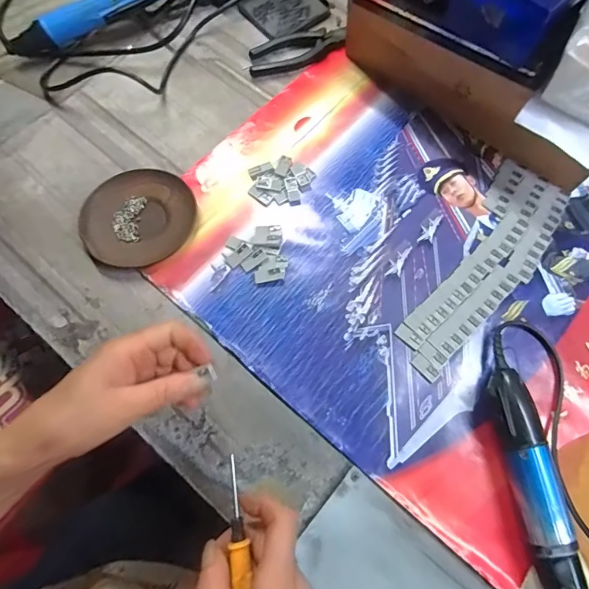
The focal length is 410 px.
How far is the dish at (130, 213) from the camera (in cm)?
43.8
